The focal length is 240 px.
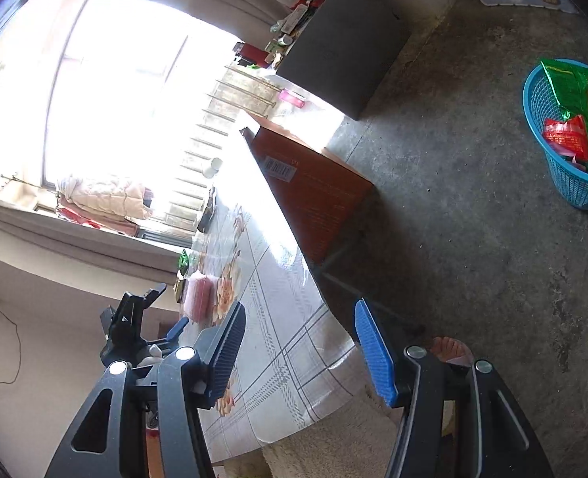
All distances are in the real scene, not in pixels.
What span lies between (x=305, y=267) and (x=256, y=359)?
99 millimetres

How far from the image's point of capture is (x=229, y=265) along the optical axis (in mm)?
320

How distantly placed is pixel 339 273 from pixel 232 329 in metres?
0.761

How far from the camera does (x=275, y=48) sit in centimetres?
74.5

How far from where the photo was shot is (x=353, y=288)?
2.499 feet

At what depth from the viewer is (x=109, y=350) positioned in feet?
0.830

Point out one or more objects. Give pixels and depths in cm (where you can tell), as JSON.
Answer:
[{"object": "dark cabinet", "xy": [340, 43], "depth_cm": 69.9}, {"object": "blue basket", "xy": [567, 142]}, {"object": "sponge", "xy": [198, 301], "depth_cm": 38.4}, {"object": "orange box", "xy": [312, 182], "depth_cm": 72.1}, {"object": "concrete floor", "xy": [479, 262], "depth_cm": 43.4}, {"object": "cream rug", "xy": [340, 460]}]

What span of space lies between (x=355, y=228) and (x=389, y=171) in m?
0.230

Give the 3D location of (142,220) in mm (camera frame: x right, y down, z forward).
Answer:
(-1380, -179, 1915)

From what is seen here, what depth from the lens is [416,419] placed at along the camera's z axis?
0.044m

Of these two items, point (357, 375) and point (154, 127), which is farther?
point (154, 127)

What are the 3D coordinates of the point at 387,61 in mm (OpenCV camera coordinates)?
(391, -757, 778)

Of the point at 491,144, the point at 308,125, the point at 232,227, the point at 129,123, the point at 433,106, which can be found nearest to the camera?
the point at 232,227

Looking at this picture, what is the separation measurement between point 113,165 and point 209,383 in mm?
2432

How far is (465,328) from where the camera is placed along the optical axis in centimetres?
42.2

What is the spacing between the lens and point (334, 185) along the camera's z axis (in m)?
0.749

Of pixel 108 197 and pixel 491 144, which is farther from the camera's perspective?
pixel 108 197

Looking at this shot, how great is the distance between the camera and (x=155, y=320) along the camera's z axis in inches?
52.84
